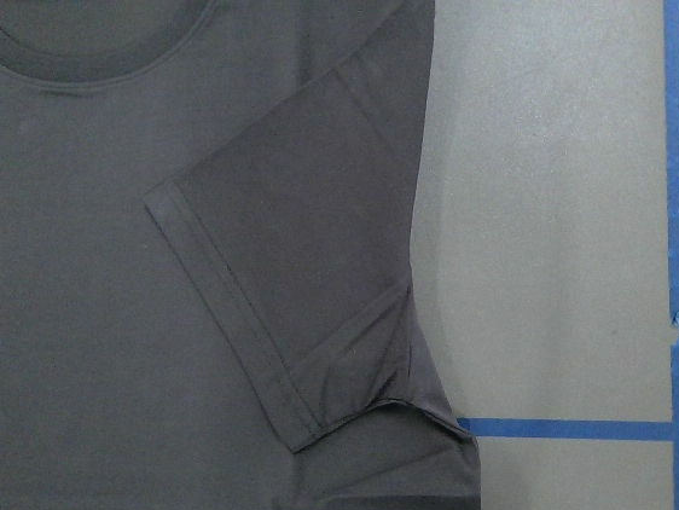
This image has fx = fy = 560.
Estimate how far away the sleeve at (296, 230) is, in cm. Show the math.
Actual span ≈ 14.4 cm
Endpoints: (168, 241), (410, 221)
Span in the image = √((410 - 168)² + (241 - 221)²) = 243 px
Depth = focal length · actual span / span in the image = 560 · 14.4 / 243 = 33.2 cm
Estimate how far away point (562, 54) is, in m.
0.32
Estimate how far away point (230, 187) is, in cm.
33.0
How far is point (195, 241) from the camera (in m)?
0.33
